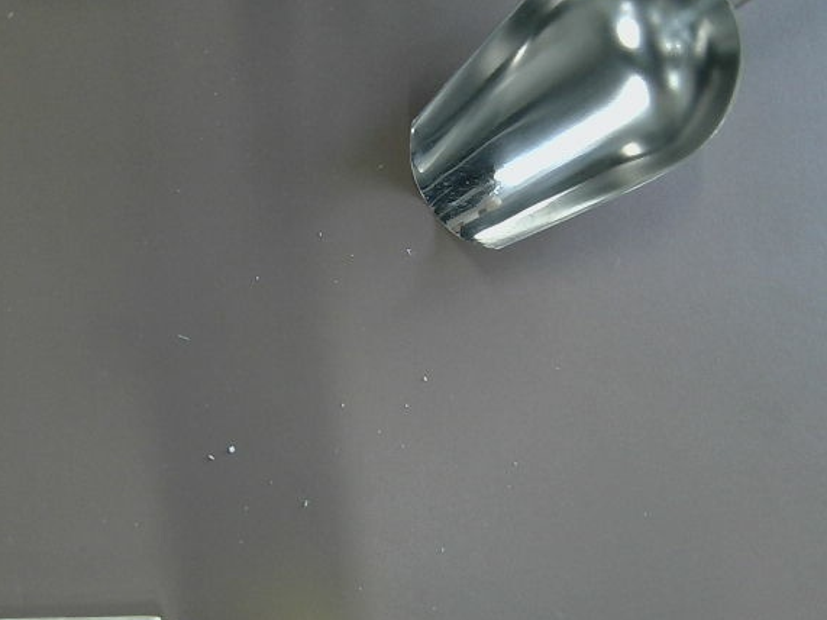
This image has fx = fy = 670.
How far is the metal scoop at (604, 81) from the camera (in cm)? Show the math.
True size ≈ 9.8 cm
Edge pixels: (523, 2), (684, 159)
Size in pixels = √((684 − 523)² + (159 − 2)²) = 225 px
Distance = focal length × true size / size in pixels = 670 × 9.8 / 225 = 29.2 cm
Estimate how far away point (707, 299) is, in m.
0.33
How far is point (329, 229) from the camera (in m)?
0.33
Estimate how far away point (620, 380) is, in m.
0.33
